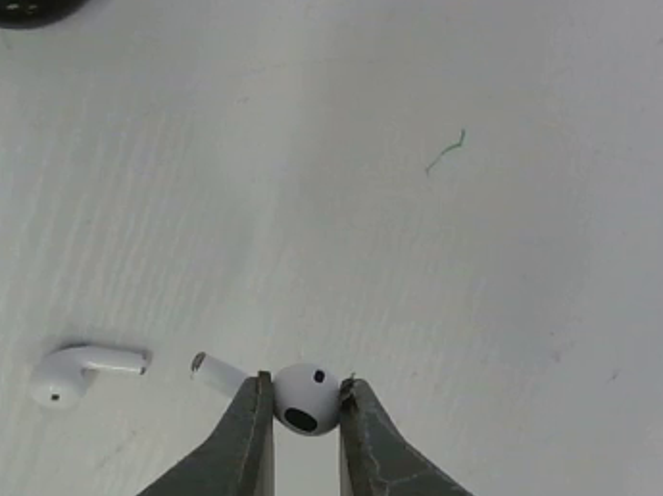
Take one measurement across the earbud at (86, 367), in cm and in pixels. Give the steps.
Actual size ≈ 2.8 cm
Endpoints: (32, 393), (124, 350)
Size in the image = √((124 − 32)² + (393 − 350)²) = 102 px
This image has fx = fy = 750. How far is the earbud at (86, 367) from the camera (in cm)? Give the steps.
Depth = focal length × actual size ÷ size in the image = 750 × 2.8 ÷ 102 = 20.6 cm
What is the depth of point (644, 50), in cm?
23.6
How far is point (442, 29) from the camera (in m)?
0.217
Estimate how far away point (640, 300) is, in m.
0.262
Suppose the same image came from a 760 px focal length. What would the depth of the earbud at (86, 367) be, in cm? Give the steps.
Depth = focal length × actual size ÷ size in the image = 760 × 2.8 ÷ 102 = 20.9 cm
